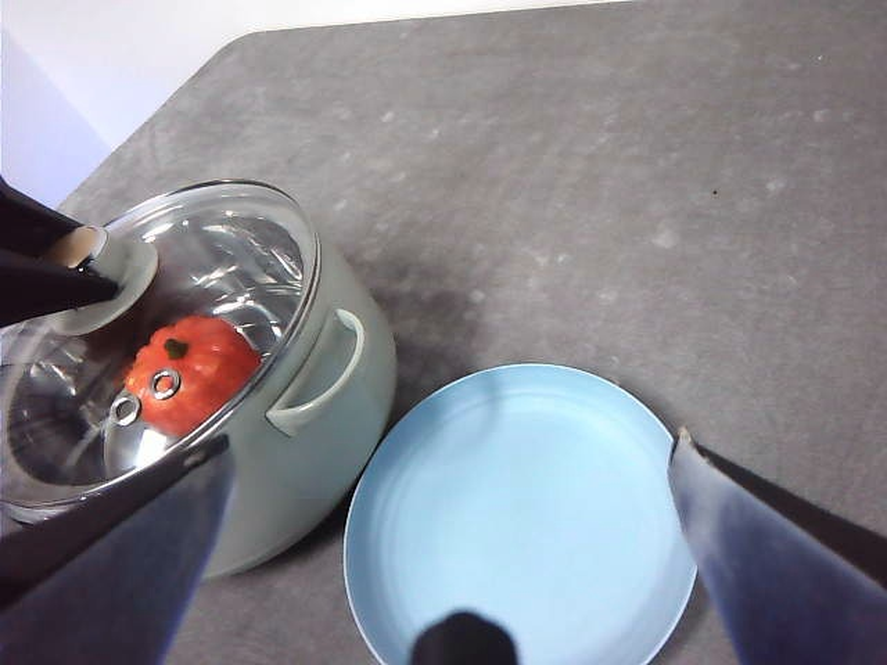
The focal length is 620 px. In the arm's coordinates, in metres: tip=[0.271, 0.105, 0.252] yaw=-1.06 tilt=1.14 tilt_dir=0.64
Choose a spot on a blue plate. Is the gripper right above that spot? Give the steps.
Blue plate: pixel (527, 513)
Spot straight below the gripper: below the picture
Offset right in the picture ≈ -0.017 m
Offset up in the picture ≈ 0.100 m
Picture right, in the arm's axes = (cos(yaw), sin(yaw)) = (cos(-1.06), sin(-1.06)) = (0.489, -0.872)
Picture up, in the arm's axes = (-sin(yaw), cos(yaw)) = (0.872, 0.489)
Move = offset right × picture right + offset up × picture up = -0.017 × (0.489, -0.872) + 0.100 × (0.872, 0.489) = (0.079, 0.064) m
New position = tip + move = (0.271, 0.105) + (0.079, 0.064) = (0.350, 0.169) m
Distance to move = √(0.079² + 0.064²) = 0.102 m
Lined up (within 0.02 m)? 0.102 ≥ 0.02, so no
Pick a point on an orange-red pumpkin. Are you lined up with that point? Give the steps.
Orange-red pumpkin: pixel (208, 363)
Spot straight below the gripper: below the picture
Offset right in the picture ≈ -0.194 m
Offset up in the picture ≈ 0.177 m
Picture right, in the arm's axes = (cos(yaw), sin(yaw)) = (cos(-1.06), sin(-1.06)) = (0.489, -0.872)
Picture up, in the arm's axes = (-sin(yaw), cos(yaw)) = (0.872, 0.489)
Move = offset right × picture right + offset up × picture up = -0.194 × (0.489, -0.872) + 0.177 × (0.872, 0.489) = (0.059, 0.256) m
New position = tip + move = (0.271, 0.105) + (0.059, 0.256) = (0.330, 0.361) m
Distance to move = √(0.059² + 0.256²) = 0.263 m
Lined up (within 0.02 m)? 0.263 ≥ 0.02, so no
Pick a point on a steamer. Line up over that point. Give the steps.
Steamer: pixel (326, 416)
Spot straight below the gripper: below the picture
Offset right in the picture ≈ -0.112 m
Offset up in the picture ≈ 0.128 m
Picture right, in the arm's axes = (cos(yaw), sin(yaw)) = (cos(-1.06), sin(-1.06)) = (0.489, -0.872)
Picture up, in the arm's axes = (-sin(yaw), cos(yaw)) = (0.872, 0.489)
Move = offset right × picture right + offset up × picture up = -0.112 × (0.489, -0.872) + 0.128 × (0.872, 0.489) = (0.057, 0.160) m
New position = tip + move = (0.271, 0.105) + (0.057, 0.160) = (0.328, 0.265) m
Distance to move = √(0.057² + 0.160²) = 0.170 m
Lined up already (within 0.02 m)? 0.170 ≥ 0.02, so no
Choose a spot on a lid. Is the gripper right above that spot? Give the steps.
Lid: pixel (222, 263)
Spot straight below the gripper: below the picture
Offset right in the picture ≈ -0.216 m
Offset up in the picture ≈ 0.282 m
Picture right, in the arm's axes = (cos(yaw), sin(yaw)) = (cos(-1.06), sin(-1.06)) = (0.489, -0.872)
Picture up, in the arm's axes = (-sin(yaw), cos(yaw)) = (0.872, 0.489)
Move = offset right × picture right + offset up × picture up = -0.216 × (0.489, -0.872) + 0.282 × (0.872, 0.489) = (0.140, 0.326) m
New position = tip + move = (0.271, 0.105) + (0.140, 0.326) = (0.411, 0.431) m
Distance to move = √(0.140² + 0.326²) = 0.355 m
Lined up (within 0.02 m)? 0.355 ≥ 0.02, so no
